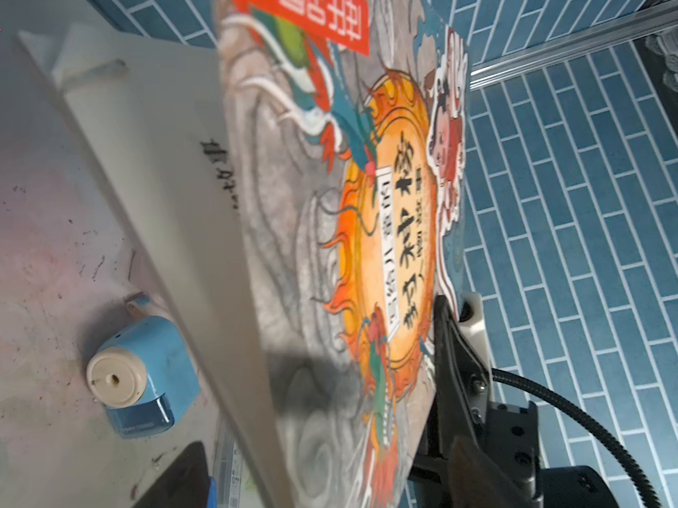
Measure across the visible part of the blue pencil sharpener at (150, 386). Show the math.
Actual size ≈ 8.8 cm
Endpoints: (118, 333), (173, 424)
Apparent size = √((173 - 118)² + (424 - 333)²) = 106 px
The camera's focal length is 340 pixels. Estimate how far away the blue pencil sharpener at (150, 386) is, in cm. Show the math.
Depth = focal length · actual size / apparent size = 340 · 8.8 / 106 = 28.2 cm
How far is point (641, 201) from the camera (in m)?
0.650
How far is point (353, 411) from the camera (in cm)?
9.8
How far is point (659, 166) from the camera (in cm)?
65.3
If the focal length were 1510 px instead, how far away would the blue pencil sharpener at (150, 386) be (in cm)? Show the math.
Depth = focal length · actual size / apparent size = 1510 · 8.8 / 106 = 125.4 cm
